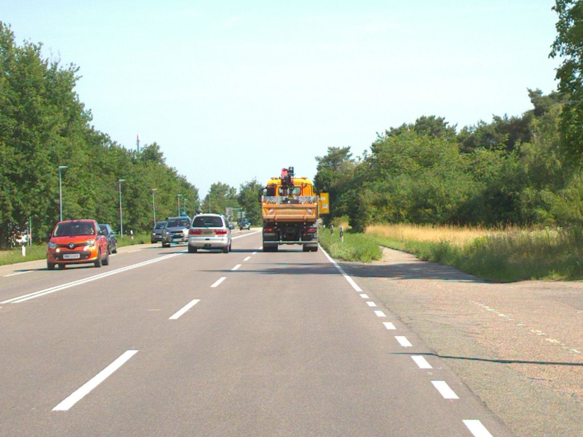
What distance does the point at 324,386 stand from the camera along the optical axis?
1521cm

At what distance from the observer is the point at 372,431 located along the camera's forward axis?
12072 millimetres

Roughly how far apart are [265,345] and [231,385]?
451 cm

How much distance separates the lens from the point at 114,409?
13.6 metres

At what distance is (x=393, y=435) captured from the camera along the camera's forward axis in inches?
469

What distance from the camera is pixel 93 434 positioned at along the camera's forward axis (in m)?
12.0

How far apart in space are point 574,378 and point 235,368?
335 cm

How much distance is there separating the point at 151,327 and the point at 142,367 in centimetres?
584

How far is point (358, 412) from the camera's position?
13192 millimetres

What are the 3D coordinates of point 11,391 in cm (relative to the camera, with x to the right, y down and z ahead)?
(-240, 148, 1478)

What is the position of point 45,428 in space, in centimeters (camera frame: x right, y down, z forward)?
(-175, 149, 1226)

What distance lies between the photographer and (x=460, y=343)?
813 inches

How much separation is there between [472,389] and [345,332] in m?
7.26

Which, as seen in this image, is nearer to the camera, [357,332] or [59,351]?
[59,351]

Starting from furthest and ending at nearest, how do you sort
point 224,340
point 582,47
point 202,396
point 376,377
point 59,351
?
point 582,47 → point 224,340 → point 59,351 → point 376,377 → point 202,396

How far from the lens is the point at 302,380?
1579 cm

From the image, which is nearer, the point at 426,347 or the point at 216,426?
the point at 216,426

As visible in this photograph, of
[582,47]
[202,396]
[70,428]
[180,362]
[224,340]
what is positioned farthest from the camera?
[582,47]

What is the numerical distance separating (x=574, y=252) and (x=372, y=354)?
1321 inches

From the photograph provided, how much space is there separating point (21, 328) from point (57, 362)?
5.24 metres

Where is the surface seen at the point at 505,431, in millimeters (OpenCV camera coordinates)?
(1513, 1500, 12127)

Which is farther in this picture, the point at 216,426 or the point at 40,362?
the point at 40,362

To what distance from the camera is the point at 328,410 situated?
1345 centimetres
